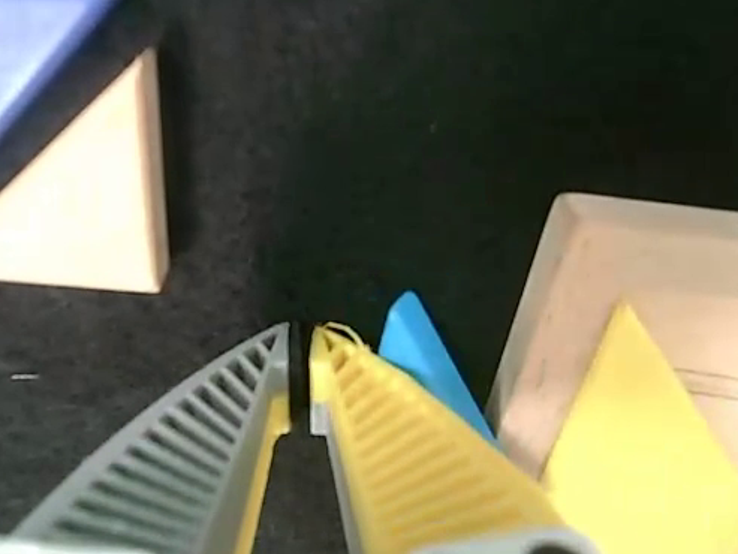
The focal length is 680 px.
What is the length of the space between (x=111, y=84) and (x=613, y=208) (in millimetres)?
69

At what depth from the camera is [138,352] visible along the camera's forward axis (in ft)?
0.371

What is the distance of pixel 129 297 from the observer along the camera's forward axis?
0.107 m

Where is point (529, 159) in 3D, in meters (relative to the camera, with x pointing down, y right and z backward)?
(-0.016, 0.022, -0.094)

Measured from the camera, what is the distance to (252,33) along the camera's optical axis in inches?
3.27

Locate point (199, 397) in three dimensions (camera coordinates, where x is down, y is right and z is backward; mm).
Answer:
(18, -26, -103)

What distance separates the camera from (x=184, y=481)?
0.286ft

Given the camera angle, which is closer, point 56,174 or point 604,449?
point 56,174

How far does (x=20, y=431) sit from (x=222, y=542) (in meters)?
0.060

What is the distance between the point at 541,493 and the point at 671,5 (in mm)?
61

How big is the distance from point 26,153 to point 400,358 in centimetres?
6.4

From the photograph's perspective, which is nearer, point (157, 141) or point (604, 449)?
point (157, 141)

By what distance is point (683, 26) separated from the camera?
83mm

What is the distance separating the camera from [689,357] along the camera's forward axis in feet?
0.353

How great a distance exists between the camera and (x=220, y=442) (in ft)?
0.308

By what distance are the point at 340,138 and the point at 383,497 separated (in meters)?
0.047

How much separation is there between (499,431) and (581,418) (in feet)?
0.044

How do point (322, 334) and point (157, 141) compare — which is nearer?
point (157, 141)

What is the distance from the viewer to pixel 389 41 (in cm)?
8.4

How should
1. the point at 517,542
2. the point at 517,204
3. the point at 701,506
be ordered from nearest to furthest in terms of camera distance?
the point at 517,542
the point at 517,204
the point at 701,506

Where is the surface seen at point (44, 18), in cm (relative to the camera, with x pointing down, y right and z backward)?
(-3.0, -3.7, -7.5)

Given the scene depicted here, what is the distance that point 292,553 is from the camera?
0.145m

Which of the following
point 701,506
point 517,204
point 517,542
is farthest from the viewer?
point 701,506
